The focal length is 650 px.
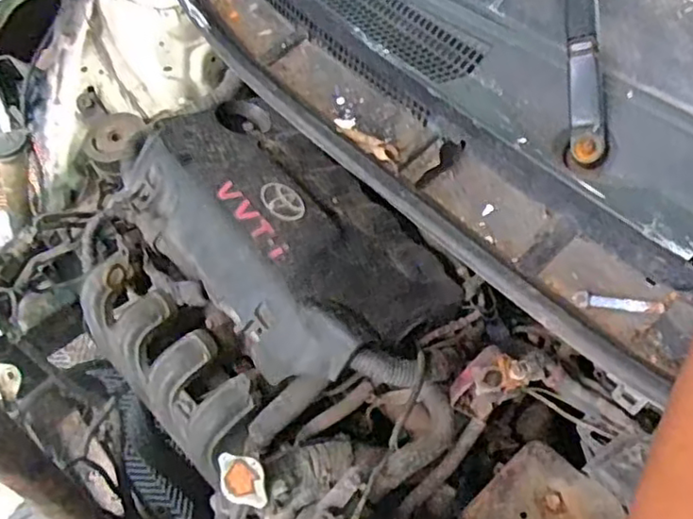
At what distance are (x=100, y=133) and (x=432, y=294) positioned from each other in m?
0.555

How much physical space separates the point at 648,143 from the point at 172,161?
0.532 metres

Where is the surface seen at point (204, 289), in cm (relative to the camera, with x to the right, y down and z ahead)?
(-16.7, 3.5, 75.8)

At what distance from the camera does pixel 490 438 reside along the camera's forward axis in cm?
90.2

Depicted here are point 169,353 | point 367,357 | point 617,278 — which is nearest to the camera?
point 617,278

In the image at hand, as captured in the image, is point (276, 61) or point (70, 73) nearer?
point (276, 61)

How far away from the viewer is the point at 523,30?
2.104ft

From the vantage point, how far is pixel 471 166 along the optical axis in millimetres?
631

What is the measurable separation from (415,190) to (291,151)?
290 mm

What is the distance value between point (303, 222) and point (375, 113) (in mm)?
156

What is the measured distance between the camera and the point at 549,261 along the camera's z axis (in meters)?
0.579

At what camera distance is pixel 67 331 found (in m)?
1.129

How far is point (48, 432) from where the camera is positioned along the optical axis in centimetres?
116.6

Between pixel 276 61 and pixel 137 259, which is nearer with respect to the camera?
pixel 276 61

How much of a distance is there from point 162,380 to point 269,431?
15.3 centimetres

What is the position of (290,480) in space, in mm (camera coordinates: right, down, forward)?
(-58, 227, 664)

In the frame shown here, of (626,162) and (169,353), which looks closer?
(626,162)

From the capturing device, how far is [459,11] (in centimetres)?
67.5

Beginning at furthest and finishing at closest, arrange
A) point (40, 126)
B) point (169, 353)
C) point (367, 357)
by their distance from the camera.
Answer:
point (40, 126) > point (169, 353) > point (367, 357)

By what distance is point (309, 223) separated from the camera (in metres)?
0.759

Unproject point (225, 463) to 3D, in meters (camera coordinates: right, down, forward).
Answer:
(-0.117, 0.198, 0.624)

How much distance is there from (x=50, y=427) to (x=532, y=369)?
0.918m

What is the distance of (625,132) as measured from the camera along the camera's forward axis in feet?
1.922
